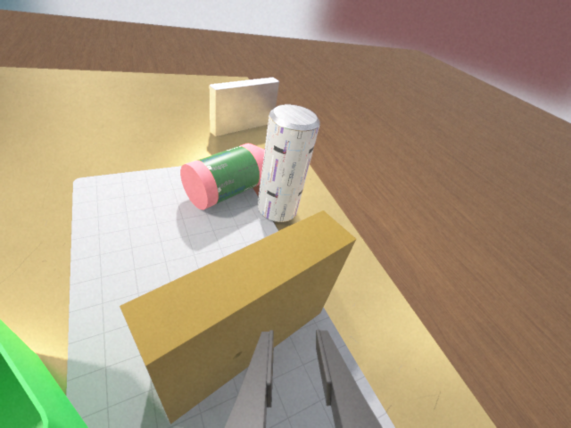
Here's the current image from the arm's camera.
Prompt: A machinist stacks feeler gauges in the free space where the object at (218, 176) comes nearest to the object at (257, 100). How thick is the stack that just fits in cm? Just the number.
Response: 10.8

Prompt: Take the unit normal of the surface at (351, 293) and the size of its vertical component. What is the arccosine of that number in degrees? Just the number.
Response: 0

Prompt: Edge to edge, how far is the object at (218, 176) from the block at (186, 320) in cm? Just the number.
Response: 13.5

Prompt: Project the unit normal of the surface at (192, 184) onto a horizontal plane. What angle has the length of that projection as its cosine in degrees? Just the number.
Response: 0

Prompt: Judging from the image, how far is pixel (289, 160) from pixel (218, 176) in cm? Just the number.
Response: 9.0

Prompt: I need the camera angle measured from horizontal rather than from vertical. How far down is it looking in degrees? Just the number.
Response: 42

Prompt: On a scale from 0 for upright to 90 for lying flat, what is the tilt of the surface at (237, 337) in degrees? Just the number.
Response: 0

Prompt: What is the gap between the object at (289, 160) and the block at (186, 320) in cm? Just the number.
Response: 9.2

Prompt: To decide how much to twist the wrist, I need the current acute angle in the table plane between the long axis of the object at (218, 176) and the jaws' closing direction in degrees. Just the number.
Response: 44

